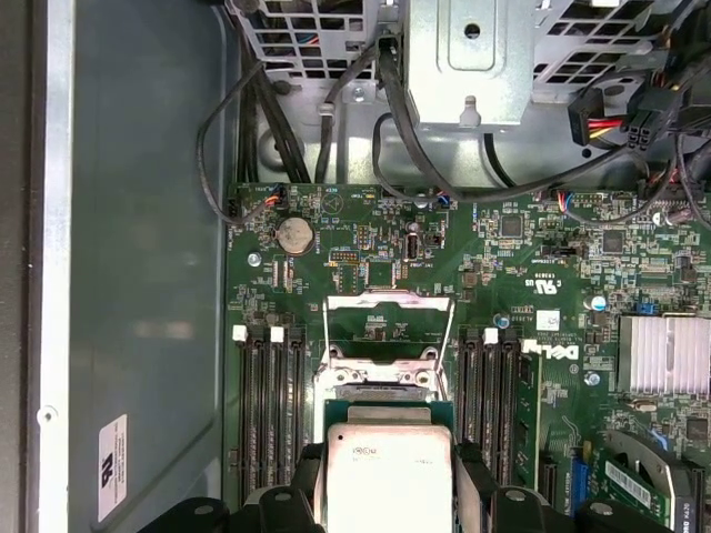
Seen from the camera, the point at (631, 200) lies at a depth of 25 centimetres.
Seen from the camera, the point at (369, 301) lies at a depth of 20 centimetres.
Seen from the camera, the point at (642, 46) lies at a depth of 21 centimetres.
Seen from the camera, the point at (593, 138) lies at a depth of 23 centimetres.
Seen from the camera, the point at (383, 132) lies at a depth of 26 centimetres.
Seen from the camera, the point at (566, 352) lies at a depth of 25 centimetres.
